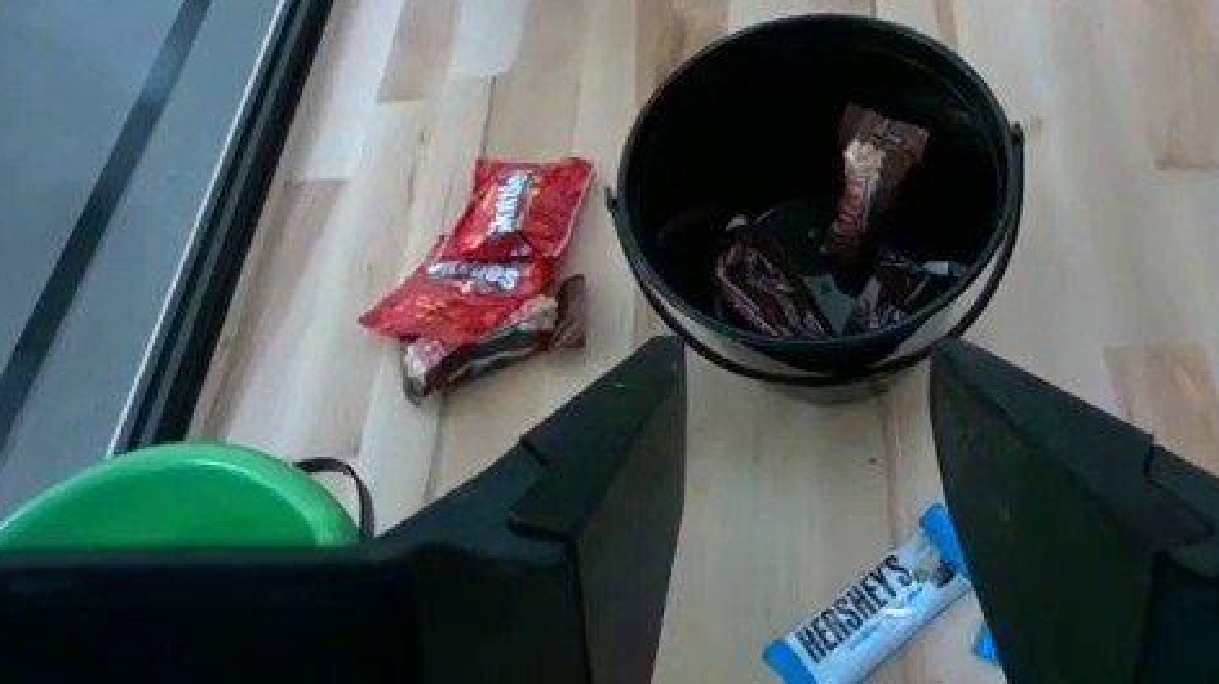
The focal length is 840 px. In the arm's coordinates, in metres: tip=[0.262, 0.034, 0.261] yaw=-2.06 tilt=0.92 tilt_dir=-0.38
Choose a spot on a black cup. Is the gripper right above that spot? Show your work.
Black cup: pixel (822, 197)
Going straight down, the gripper lands at: (863, 624)
Error right in the image ≈ -0.003 m
Error up in the image ≈ 0.189 m
Image right, in the arm's axes = (cos(yaw), sin(yaw)) = (cos(-2.06), sin(-2.06)) = (-0.470, -0.883)
Image up, in the arm's axes = (-sin(yaw), cos(yaw)) = (0.883, -0.470)
Move = error right · image right + error up · image up = -0.003 · (-0.470, -0.883) + 0.189 · (0.883, -0.470) = (0.168, -0.086) m
Goal = tip + move = (0.262, 0.034) + (0.168, -0.086) = (0.430, -0.052) m
Distance to move = √(0.168² + (-0.086)²) = 0.189 m
Lined up (within 0.02 m)? 0.189 ≥ 0.02, so no
